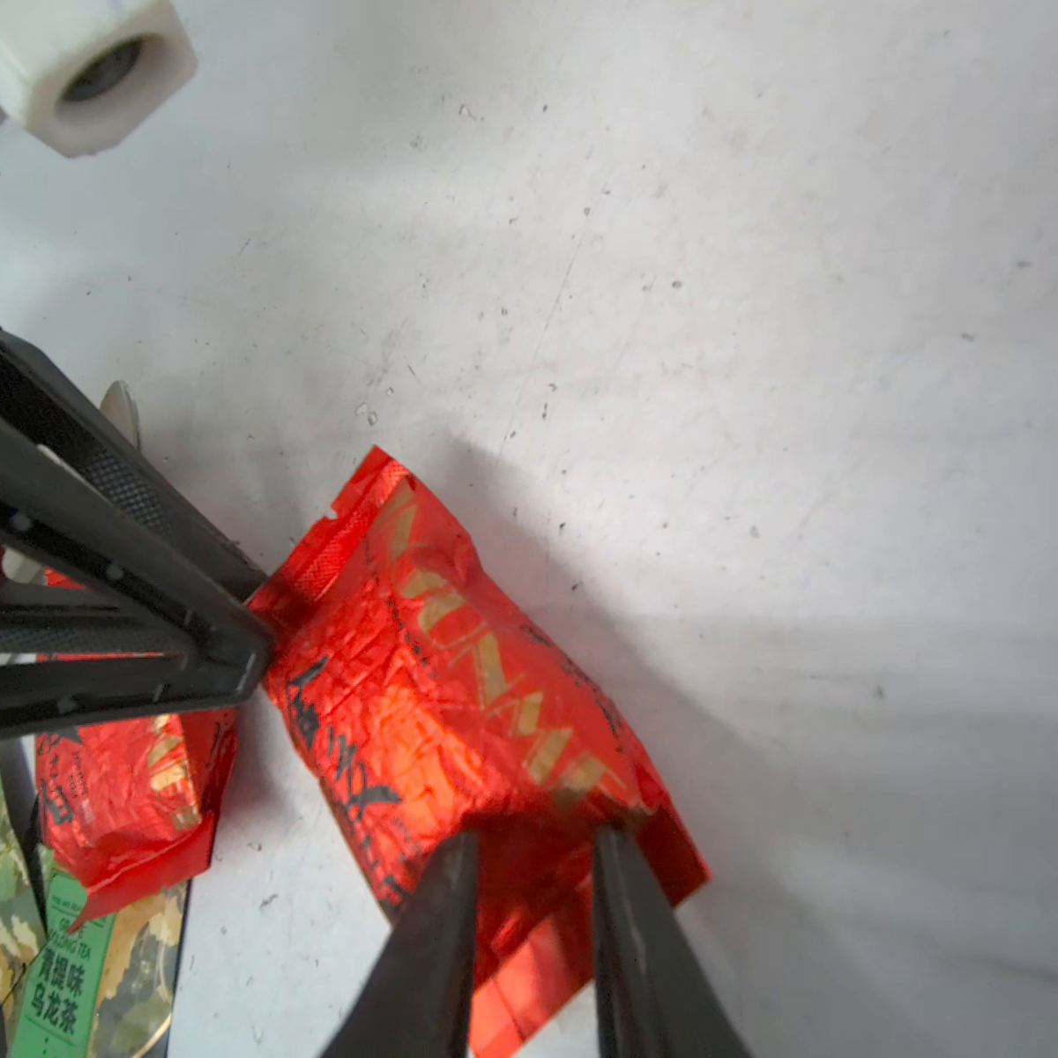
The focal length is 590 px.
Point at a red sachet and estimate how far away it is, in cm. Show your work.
Location: (454, 729)
Endpoints: (318, 522), (591, 950)
Size in pixels = √((591 − 318)² + (950 − 522)²) = 508 px
Physical size ≈ 8.7 cm
Depth = focal length × physical size ÷ size in pixels = 590 × 8.7 ÷ 508 = 10.1 cm
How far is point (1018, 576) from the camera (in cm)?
9.1
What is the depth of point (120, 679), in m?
0.113
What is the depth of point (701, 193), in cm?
12.5
